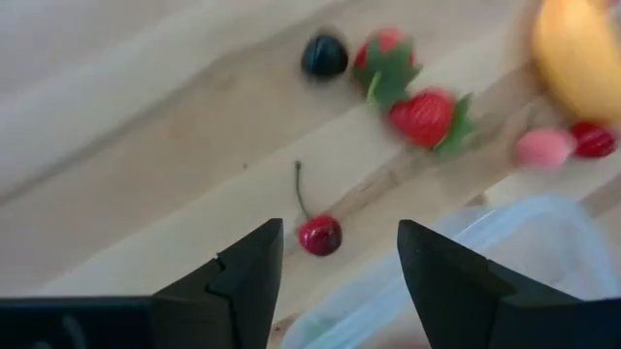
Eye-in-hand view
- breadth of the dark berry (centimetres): 2.6
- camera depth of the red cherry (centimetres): 18.8
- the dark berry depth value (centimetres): 17.2
